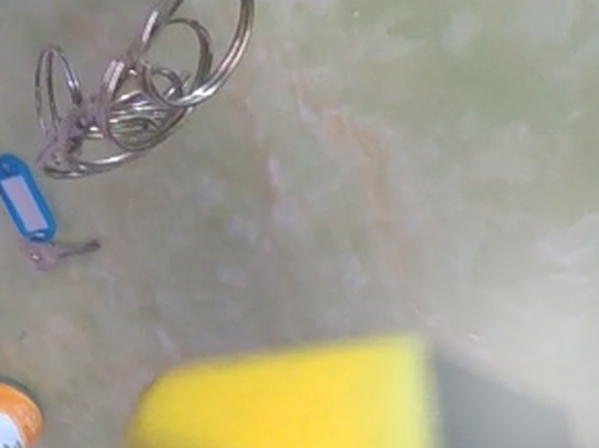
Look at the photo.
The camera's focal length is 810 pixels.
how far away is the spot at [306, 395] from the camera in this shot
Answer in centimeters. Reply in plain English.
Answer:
From the look of it, the spot at [306, 395] is 10.1 cm from the camera.
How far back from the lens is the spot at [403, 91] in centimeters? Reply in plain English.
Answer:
The estimated depth of the spot at [403, 91] from the camera is 32.8 cm.
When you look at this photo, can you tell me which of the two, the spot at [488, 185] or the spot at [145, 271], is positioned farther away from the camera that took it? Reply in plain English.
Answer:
Of the pair the spot at [488, 185] and the spot at [145, 271], the one farther out is the spot at [145, 271].
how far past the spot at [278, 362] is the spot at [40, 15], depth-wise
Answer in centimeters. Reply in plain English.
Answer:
Relative to the camera, the spot at [40, 15] is deeper than the spot at [278, 362] by 22.3 cm.
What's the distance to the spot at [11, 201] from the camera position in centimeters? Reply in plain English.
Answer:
Seen from the camera, the spot at [11, 201] lies at a depth of 38.1 cm.
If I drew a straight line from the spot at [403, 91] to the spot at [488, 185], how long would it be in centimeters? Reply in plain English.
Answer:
The 3D distance between the spot at [403, 91] and the spot at [488, 185] comes to 5.4 cm.
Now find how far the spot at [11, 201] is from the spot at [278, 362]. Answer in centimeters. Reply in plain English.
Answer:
Measured point to point, the spot at [278, 362] and the spot at [11, 201] are 30.9 cm apart.
